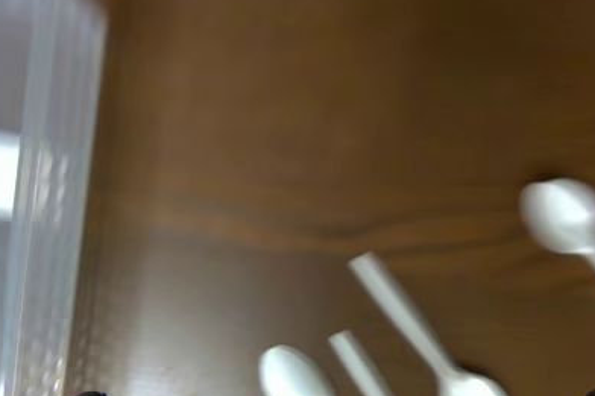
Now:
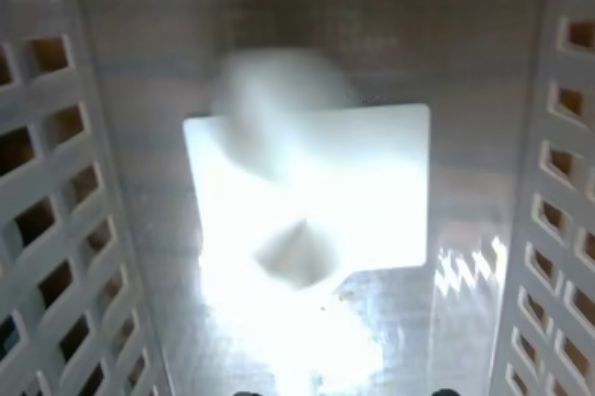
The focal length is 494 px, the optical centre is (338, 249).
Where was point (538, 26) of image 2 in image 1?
[94, 141]
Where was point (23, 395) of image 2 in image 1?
out of view
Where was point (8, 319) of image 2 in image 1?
out of view
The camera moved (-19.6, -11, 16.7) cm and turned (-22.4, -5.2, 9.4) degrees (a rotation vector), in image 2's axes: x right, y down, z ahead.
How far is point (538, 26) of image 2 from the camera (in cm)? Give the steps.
In image 1: (94, 141)
Lens distortion: small
Without the rotation = (94, 141) rotated by (22.4, 5.2, -9.4) degrees = (81, -34)
Shift in x = 81 - 538 = -457 px
Pixels from centre = 81 - 338 = -257 px
Depth = (focal length * move right - pixels from centre * move ahead) / shift = (494 * (-19.6) - (-257) * 16.7) / (-457) = (-9682.4 - (-4291.9)) / (-457) = -5390.5 / (-457) = 11.8 cm
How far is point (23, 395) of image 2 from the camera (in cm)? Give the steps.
In image 1: out of view, so can't triangulate
Estimated depth ≈ 8.6 cm
